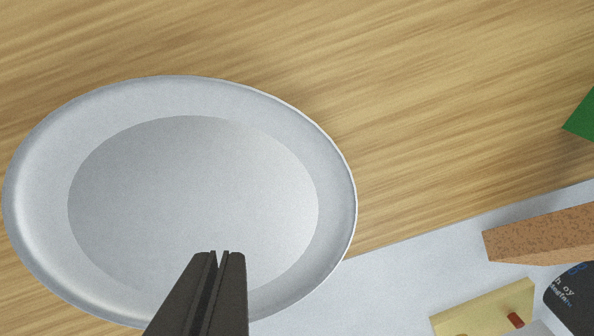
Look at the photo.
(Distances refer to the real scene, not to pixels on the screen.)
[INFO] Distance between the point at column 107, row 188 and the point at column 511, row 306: 37.9 centimeters
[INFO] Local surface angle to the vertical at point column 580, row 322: 2 degrees
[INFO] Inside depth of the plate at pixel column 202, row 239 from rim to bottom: 1.2 centimeters
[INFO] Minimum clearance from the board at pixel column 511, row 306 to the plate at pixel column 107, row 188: 15.7 centimeters
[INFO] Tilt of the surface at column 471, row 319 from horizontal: 0 degrees
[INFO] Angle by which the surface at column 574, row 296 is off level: 88 degrees
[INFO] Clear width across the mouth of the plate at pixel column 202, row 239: 19.3 centimeters
